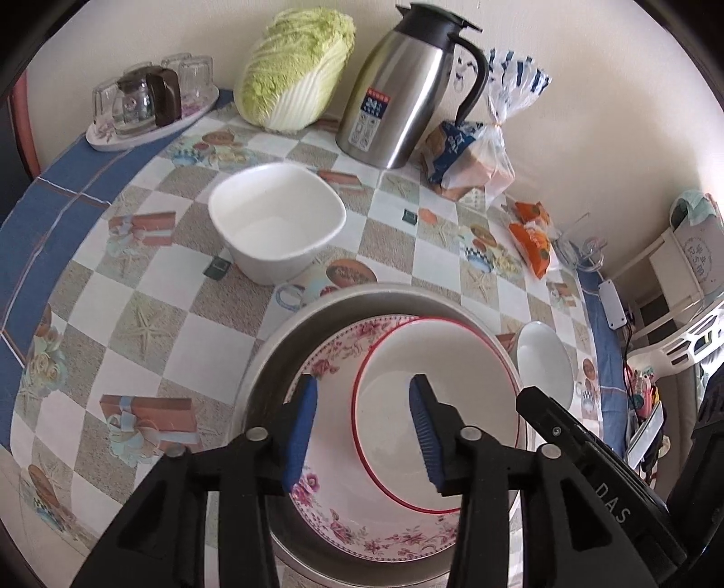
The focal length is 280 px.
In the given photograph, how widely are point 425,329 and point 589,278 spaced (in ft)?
2.006

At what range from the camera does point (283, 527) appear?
0.117 metres

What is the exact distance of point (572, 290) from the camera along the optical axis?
17.24 inches

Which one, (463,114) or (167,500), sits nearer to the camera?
(167,500)

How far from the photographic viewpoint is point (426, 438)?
0.282ft

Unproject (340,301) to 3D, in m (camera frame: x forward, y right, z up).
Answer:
(0.191, -0.014, 0.006)

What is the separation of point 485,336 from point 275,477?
8.05 inches

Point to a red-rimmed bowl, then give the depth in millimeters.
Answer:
(471,384), 173 millimeters

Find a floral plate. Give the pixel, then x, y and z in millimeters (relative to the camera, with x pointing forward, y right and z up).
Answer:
(335,358), at (185, -17, -32)

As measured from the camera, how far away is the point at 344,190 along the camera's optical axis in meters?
0.331

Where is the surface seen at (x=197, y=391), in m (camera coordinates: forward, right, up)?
(0.184, -0.128, -0.063)

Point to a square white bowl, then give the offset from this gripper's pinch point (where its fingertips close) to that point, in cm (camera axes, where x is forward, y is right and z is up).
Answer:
[276, 222], offset (14.0, -8.8, 12.7)

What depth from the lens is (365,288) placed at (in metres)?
0.199

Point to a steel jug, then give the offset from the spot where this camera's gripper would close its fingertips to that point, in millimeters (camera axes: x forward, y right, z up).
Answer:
(407, 86), offset (141, 61, 327)

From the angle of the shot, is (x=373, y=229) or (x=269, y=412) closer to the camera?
(x=269, y=412)

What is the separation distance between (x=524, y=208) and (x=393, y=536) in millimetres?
554

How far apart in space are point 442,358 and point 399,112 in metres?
0.324

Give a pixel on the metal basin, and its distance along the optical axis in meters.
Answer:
(272, 358), 0.161 meters

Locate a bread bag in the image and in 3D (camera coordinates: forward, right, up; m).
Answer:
(475, 158), at (0.317, 0.157, 0.208)

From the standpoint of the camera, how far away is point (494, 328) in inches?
12.32

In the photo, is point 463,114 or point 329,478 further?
point 463,114

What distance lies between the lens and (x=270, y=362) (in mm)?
159

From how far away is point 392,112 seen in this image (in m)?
0.301
